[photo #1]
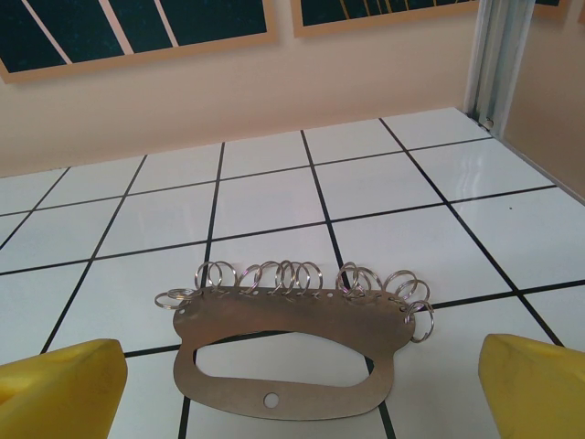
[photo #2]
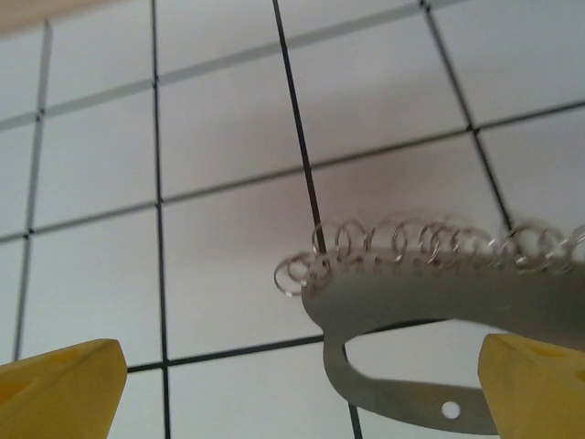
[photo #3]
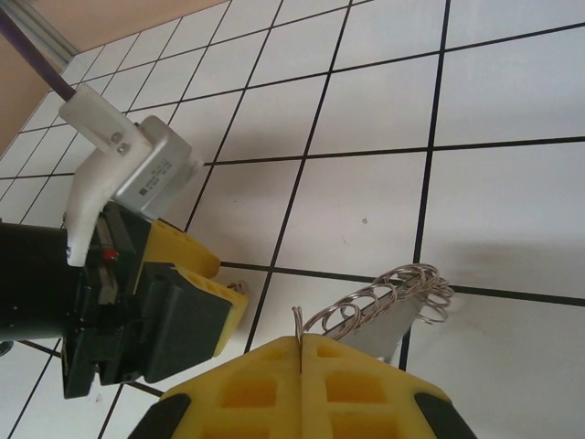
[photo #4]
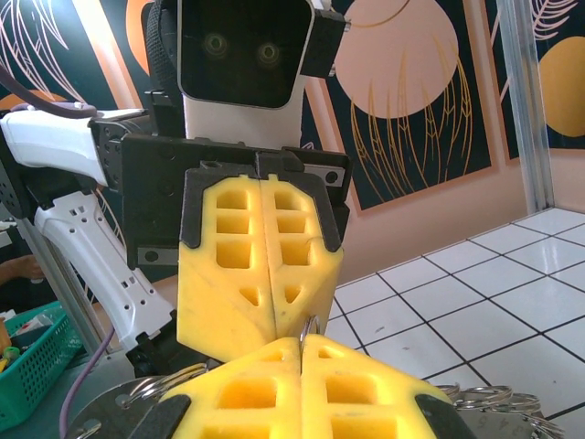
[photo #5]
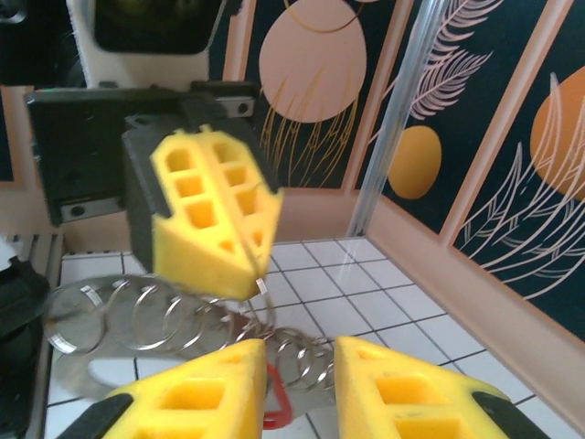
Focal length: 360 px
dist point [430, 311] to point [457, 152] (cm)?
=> Approximately 34.2 cm
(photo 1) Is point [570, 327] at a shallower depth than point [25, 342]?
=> Yes
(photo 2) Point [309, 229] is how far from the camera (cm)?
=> Approximately 21.1 cm
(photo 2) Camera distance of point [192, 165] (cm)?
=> Approximately 24.1 cm
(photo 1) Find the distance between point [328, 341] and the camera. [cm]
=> Approximately 20.9 cm
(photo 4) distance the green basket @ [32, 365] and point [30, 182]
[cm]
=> Approximately 41.5 cm
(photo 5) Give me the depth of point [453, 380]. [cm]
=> Approximately 6.7 cm
